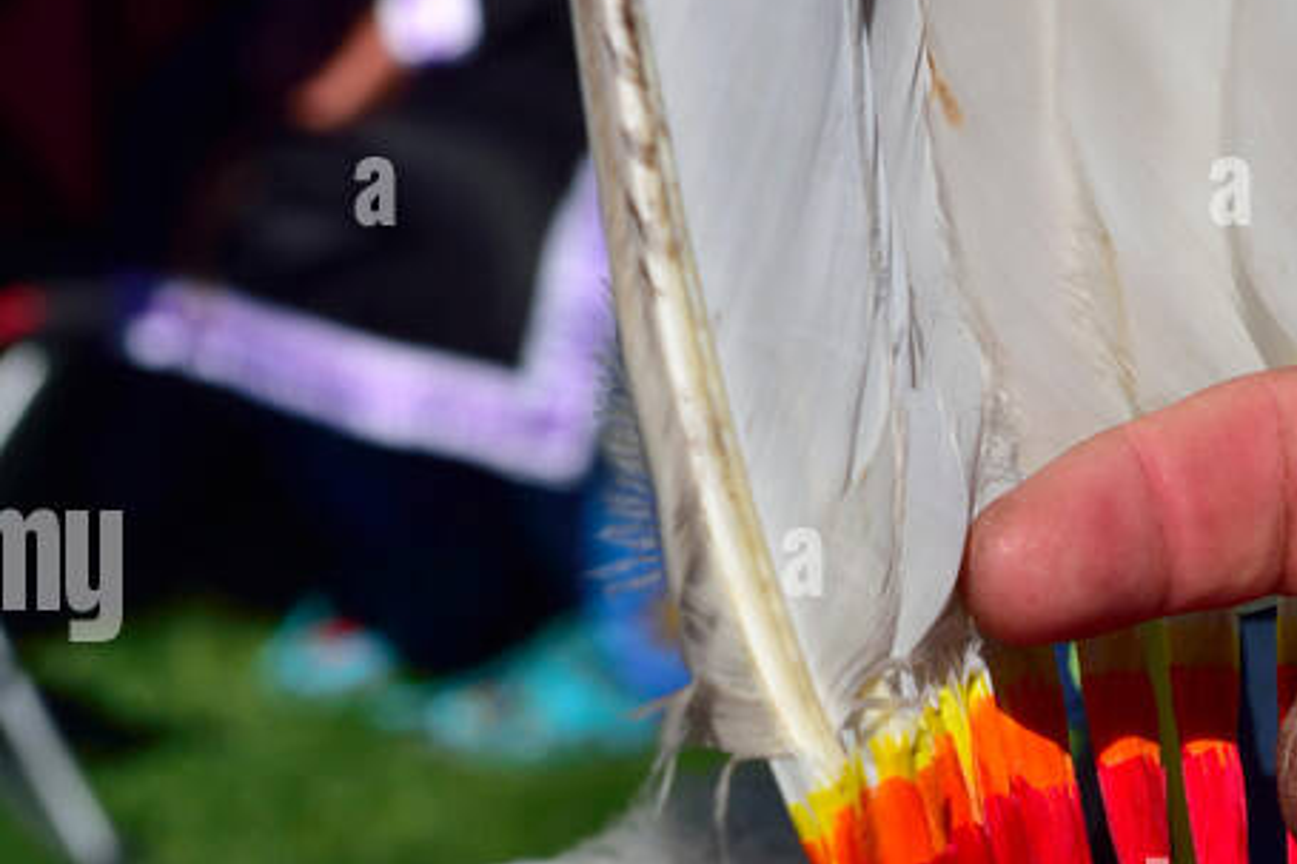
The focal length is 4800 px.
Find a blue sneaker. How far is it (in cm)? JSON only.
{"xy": [528, 705], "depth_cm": 434.9}
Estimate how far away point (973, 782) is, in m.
1.465
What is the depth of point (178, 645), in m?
4.553
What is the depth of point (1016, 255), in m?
1.506
